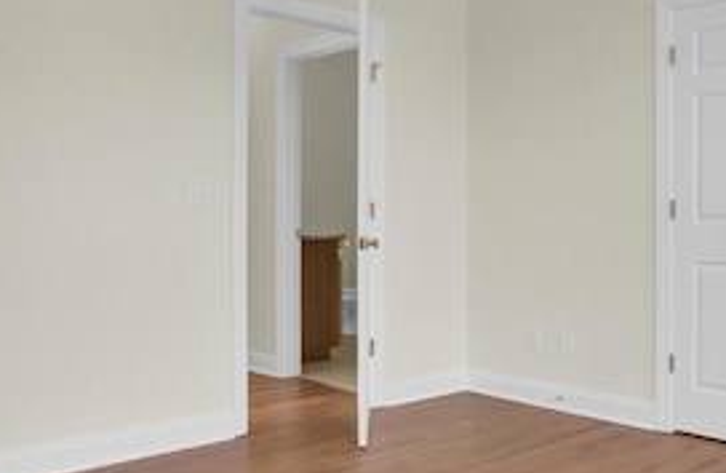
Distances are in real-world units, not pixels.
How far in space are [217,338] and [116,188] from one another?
2.77 feet

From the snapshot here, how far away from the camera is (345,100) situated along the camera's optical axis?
7.15 metres

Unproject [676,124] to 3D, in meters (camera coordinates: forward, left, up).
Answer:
(3.80, -1.54, 0.55)

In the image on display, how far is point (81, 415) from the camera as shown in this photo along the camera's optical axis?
354cm

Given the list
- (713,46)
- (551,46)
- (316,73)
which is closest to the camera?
(713,46)

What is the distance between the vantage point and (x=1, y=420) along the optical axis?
10.9ft

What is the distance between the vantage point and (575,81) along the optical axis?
4.31 metres

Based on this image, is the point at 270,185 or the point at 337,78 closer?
the point at 270,185

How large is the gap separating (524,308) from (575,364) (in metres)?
0.46

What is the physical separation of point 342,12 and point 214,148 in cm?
107

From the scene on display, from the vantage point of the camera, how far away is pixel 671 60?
3.82 m

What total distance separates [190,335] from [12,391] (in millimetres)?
789

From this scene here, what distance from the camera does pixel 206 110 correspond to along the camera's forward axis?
389cm

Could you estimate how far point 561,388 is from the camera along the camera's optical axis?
172 inches

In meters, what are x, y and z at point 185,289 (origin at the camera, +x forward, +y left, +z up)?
(3.84, 0.80, -0.25)

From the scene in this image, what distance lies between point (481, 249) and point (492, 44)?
1.24 m

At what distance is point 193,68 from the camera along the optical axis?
3846 millimetres

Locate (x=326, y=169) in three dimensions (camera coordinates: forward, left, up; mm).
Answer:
(6925, 275, 563)

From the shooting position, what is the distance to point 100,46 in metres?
3.58

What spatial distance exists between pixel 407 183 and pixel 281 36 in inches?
56.9

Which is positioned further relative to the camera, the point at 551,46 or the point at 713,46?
the point at 551,46

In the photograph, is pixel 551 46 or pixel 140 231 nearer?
pixel 140 231

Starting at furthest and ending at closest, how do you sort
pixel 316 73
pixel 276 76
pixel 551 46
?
1. pixel 316 73
2. pixel 276 76
3. pixel 551 46
